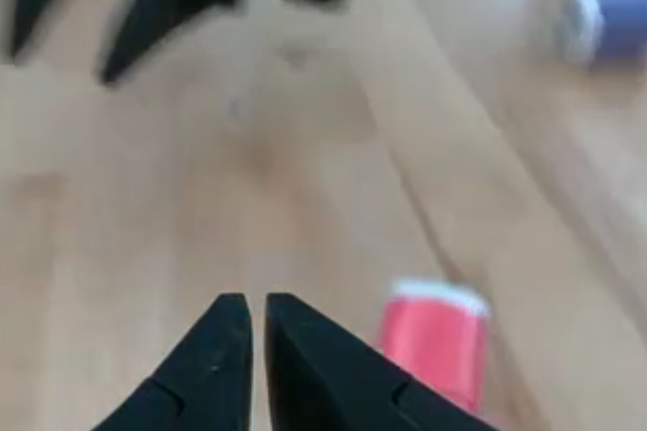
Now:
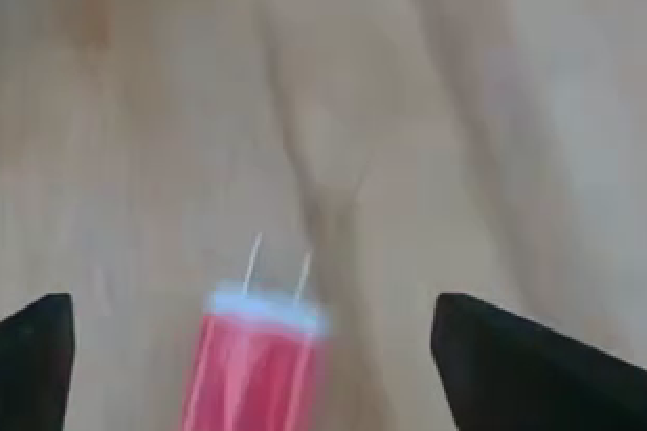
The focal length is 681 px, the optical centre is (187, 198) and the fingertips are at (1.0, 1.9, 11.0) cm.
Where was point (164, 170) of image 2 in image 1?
[327, 253]
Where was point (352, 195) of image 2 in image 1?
[484, 263]
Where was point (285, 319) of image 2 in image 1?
[452, 296]
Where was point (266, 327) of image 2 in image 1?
[437, 300]
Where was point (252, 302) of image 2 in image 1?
[426, 287]
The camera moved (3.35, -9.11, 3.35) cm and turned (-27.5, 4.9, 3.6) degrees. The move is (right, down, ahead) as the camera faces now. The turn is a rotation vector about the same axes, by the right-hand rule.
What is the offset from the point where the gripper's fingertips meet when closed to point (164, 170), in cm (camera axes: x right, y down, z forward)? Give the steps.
In image 1: (327, 253)
Lens distortion: small
Corrected for the turn = (327, 253) rotated by (27.5, -4.9, -3.6) degrees = (268, -96)
Parallax in y = -96 - 170 = -266 px
Pixels from centre = -96 - 198 = -294 px
Depth = (focal length * move down - pixels from centre * move ahead) / parallax = (681 * (-9.11) - (-294) * 3.35) / (-266) = (-6203.91 - (-984.9)) / (-266) = -5219.01 / (-266) = 19.6 cm
Right of the camera = (x - centre x) * depth / focal length = (164 - 187) * 19.6 / 681 = -0.7 cm
Down from the camera = (y - centre y) * depth / focal length = (170 - 198) * 19.6 / 681 = -0.8 cm
From the fingertips = (right, down, depth) - fingertips = (-0.7, -0.8, 19.6) - (1.0, 1.9, 11.0) = (-1.7, -2.7, 8.6) cm
Between the fingers? no
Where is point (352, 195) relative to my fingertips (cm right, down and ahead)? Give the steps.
In image 1: (484, 263)
Lens distortion: small
Corrected for the turn = (484, 263) rotated by (27.5, -4.9, -3.6) degrees = (429, -93)
Parallax in y = -93 - 195 = -288 px
Pixels from centre = -93 - 198 = -291 px
Depth = (focal length * move down - pixels from centre * move ahead) / parallax = (681 * (-9.11) - (-291) * 3.35) / (-288) = (-6203.91 - (-974.85)) / (-288) = -5229.06 / (-288) = 18.2 cm
Right of the camera = (x - centre x) * depth / focal length = (352 - 187) * 18.2 / 681 = 4.4 cm
Down from the camera = (y - centre y) * depth / focal length = (195 - 198) * 18.2 / 681 = -0.1 cm
From the fingertips = (right, down, depth) - fingertips = (4.4, -0.1, 18.2) - (1.0, 1.9, 11.0) = (3.4, -2.0, 7.2) cm
Between the fingers? no
